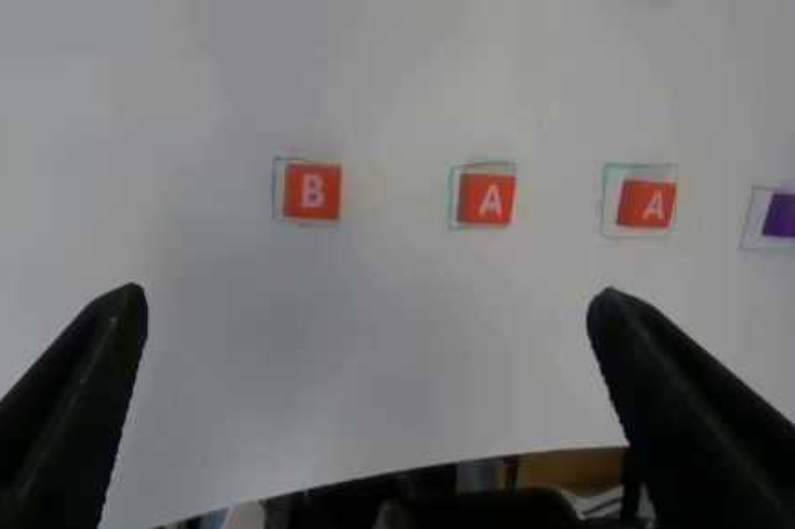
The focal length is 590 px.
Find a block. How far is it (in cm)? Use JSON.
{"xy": [314, 179], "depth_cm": 32.8}
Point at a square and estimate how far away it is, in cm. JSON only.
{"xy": [484, 188], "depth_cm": 35.2}
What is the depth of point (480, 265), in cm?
38.1
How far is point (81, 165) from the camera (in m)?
0.314
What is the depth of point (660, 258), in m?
0.408
